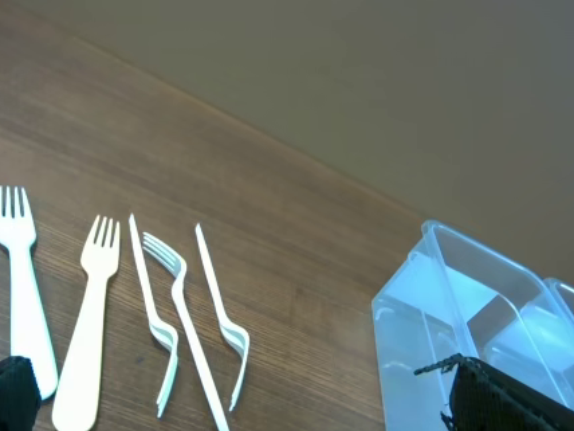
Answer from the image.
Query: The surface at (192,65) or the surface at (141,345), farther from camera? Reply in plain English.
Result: The surface at (192,65) sits farther back.
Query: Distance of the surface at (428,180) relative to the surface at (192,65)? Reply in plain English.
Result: Approximately 36.1 centimetres.
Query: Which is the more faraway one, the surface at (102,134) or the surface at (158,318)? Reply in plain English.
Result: The surface at (102,134) is further away.
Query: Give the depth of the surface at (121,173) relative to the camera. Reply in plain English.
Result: Estimated at 38.9 centimetres.
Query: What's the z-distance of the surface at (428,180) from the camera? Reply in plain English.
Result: Maybe 63.5 centimetres.
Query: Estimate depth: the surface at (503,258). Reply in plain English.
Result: Roughly 40.9 centimetres.
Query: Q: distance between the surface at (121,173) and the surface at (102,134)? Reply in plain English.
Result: Roughly 6.0 centimetres.
